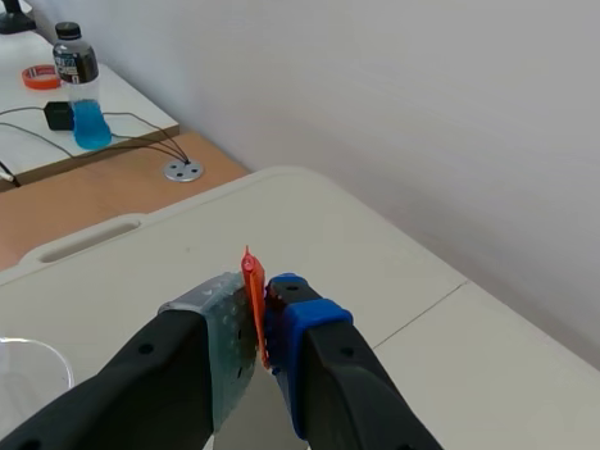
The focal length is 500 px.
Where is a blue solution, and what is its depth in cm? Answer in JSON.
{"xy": [92, 136], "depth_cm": 95.9}
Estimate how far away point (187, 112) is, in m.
1.05
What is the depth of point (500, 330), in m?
0.45
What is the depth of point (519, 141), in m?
0.54
